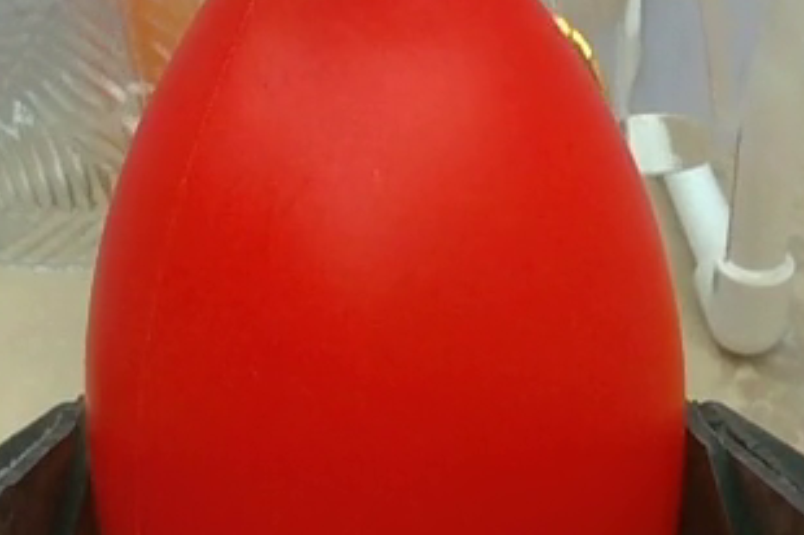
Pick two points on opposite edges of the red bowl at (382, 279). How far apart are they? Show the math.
Physical size ≈ 5.5 cm
Opposite edges: (107, 223), (654, 223)
Size in the image = 654 − 107 = 547 px
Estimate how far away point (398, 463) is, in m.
0.102
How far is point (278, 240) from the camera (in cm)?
10.1
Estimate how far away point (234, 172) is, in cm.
10.2
